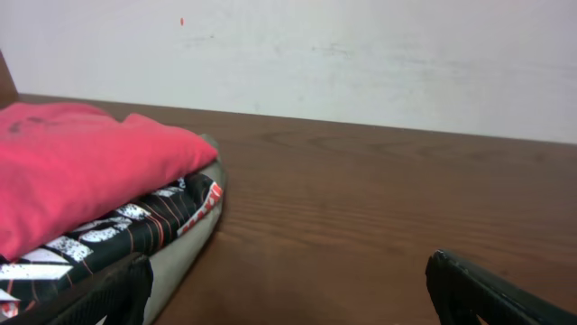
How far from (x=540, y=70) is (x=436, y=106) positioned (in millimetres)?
196

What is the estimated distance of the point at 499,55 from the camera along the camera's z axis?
54.3cm

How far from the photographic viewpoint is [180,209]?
0.887 feet

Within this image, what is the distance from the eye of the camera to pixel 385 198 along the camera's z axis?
0.412 meters

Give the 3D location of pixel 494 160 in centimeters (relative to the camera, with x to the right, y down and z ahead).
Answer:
(37.8, -0.5, 54.1)

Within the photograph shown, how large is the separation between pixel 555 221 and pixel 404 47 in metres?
0.361

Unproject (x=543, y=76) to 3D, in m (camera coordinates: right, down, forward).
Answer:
(0.489, -0.168, 0.563)

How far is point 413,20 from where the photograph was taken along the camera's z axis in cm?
51.4

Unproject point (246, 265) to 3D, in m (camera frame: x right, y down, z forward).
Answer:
(-0.045, 0.103, 0.294)

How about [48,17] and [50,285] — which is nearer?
[50,285]

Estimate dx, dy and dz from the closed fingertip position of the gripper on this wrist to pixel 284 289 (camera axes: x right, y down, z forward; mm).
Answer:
(-5, 85, 180)

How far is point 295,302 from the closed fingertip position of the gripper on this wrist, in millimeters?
194

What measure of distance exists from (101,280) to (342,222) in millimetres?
314

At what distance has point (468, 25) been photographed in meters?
0.517

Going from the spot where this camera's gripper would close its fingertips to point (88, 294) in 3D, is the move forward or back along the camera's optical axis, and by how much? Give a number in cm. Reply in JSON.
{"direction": "back", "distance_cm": 2.9}

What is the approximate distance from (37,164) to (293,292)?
23.8cm

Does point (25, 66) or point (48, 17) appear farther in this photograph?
point (25, 66)

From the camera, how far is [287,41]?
1.756 feet

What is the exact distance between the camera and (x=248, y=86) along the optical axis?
0.578 meters

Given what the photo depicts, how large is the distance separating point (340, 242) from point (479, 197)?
0.249 m

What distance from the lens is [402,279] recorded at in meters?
0.299

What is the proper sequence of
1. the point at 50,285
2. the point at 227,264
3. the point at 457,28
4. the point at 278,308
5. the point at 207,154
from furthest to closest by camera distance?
the point at 457,28
the point at 207,154
the point at 227,264
the point at 278,308
the point at 50,285

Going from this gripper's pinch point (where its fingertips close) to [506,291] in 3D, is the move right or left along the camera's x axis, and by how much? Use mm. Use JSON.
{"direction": "right", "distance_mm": 50}

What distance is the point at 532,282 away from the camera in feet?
1.018

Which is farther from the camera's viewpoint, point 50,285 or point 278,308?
point 278,308

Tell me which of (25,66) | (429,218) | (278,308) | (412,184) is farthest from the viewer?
(25,66)

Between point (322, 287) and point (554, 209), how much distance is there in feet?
1.273
